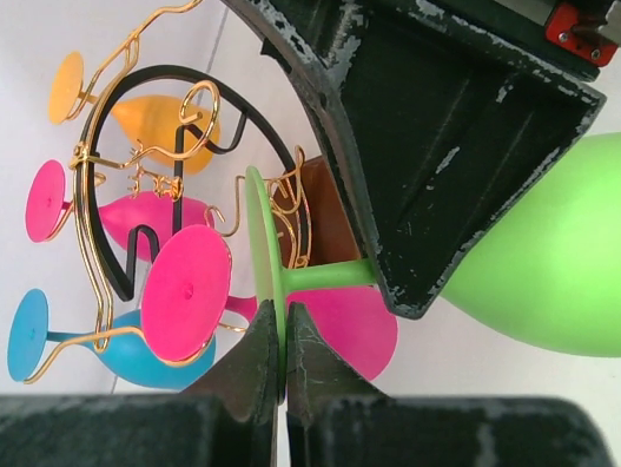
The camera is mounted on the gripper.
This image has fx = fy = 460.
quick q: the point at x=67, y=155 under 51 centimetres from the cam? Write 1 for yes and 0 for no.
0
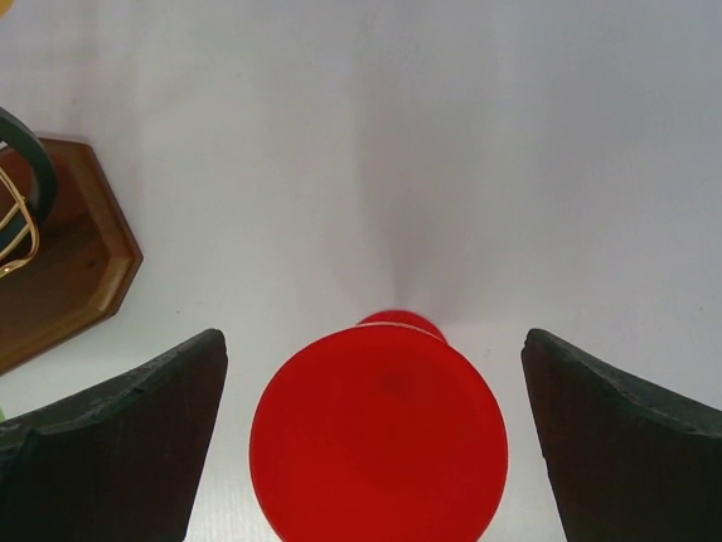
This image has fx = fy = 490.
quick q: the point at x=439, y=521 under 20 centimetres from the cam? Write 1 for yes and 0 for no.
1
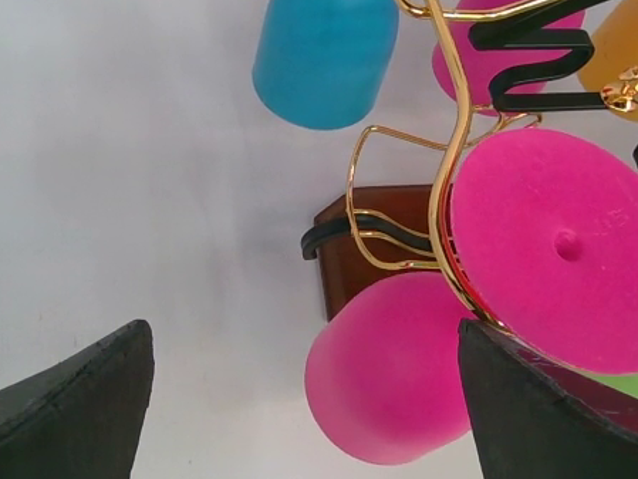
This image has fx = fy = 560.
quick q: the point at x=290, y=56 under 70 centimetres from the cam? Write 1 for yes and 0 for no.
1
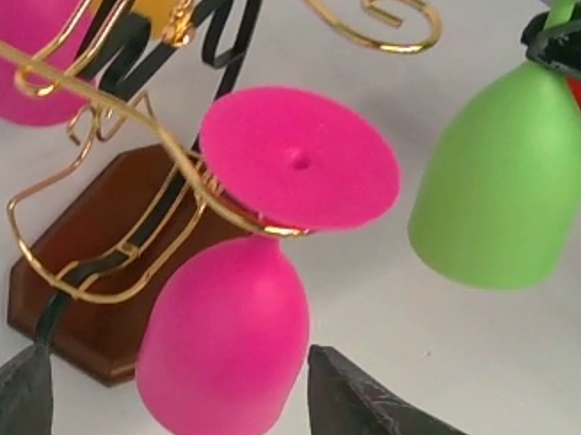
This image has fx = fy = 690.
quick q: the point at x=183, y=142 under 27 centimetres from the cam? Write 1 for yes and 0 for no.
0
